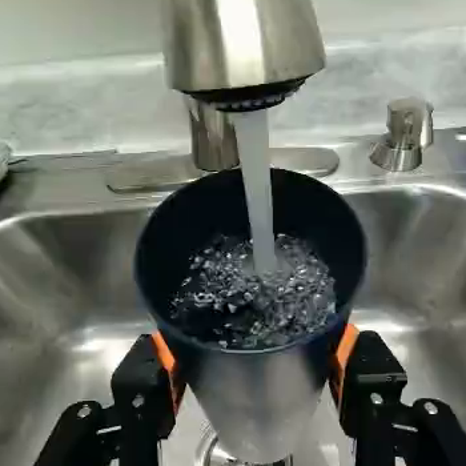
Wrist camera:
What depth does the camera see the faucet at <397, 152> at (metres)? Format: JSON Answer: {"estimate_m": 0.331}
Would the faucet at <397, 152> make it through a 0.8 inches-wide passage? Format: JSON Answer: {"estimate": false}
